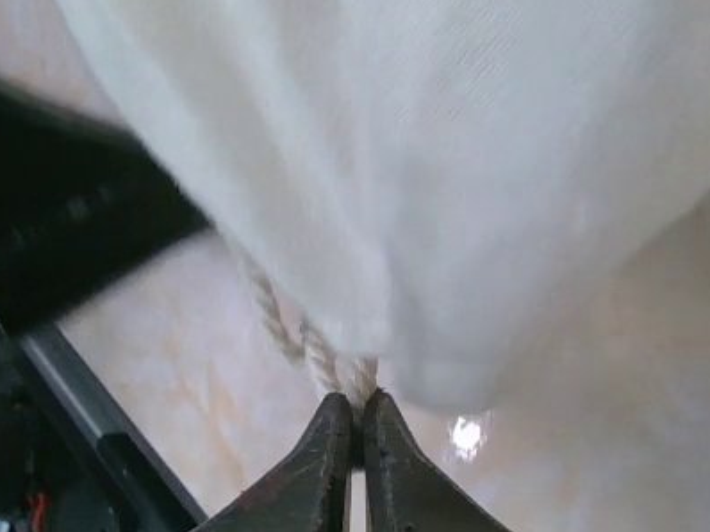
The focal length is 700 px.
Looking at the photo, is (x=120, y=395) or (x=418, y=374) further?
(x=120, y=395)

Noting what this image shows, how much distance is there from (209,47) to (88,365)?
27.5 cm

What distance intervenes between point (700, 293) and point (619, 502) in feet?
0.177

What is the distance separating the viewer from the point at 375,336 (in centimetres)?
12.2

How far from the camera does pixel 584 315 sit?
0.575 ft

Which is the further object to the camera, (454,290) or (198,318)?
(198,318)

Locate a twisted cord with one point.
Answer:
[321,363]

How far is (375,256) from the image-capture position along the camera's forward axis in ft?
0.368

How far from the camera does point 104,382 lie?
334 mm

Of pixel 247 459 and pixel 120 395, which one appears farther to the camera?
pixel 120 395

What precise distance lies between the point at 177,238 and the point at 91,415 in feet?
0.581

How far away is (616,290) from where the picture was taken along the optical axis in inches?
6.70

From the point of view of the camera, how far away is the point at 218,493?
27.0 cm

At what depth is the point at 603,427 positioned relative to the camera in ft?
0.555

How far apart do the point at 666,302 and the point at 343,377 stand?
0.262ft

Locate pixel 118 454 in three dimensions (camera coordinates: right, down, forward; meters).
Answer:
(-0.109, 0.087, 0.320)

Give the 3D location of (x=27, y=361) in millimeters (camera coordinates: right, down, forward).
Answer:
(-178, 52, 383)

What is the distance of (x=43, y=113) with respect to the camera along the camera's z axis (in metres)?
0.172
